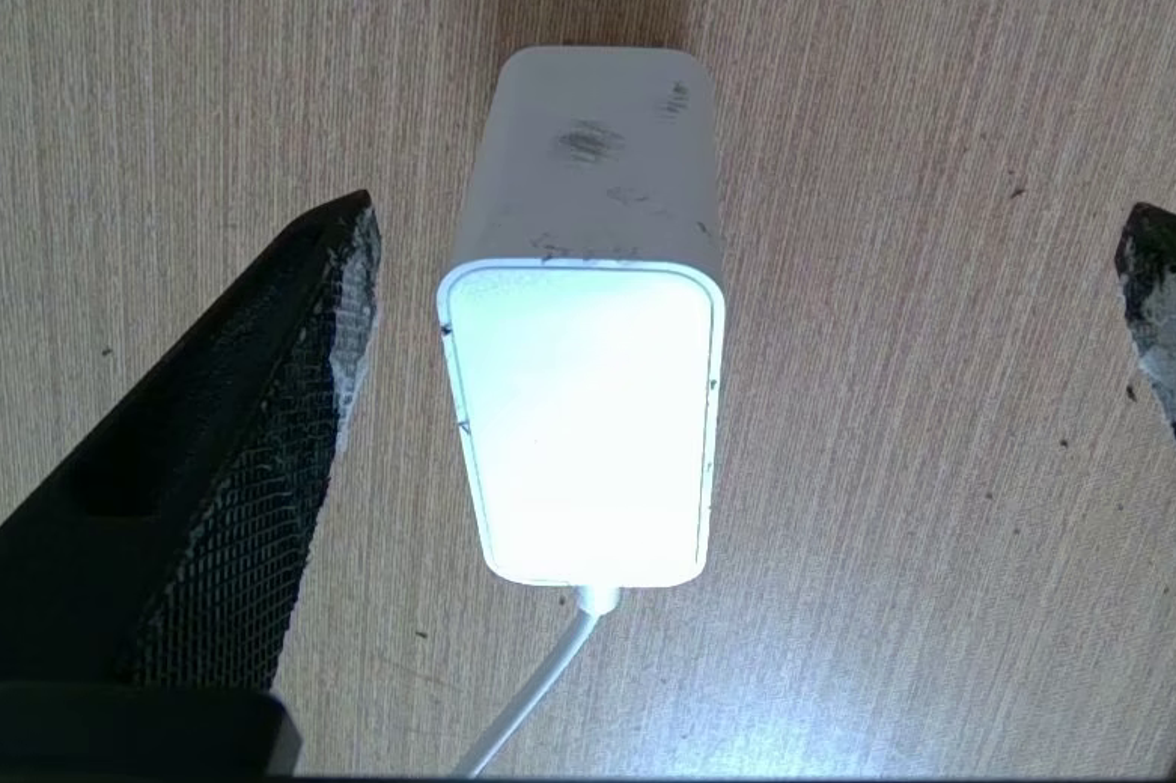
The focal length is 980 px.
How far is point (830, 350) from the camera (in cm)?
14.9
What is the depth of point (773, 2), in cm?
13.2
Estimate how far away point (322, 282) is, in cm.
9.8
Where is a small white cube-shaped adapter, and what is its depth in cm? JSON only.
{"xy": [583, 316], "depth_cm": 9.2}
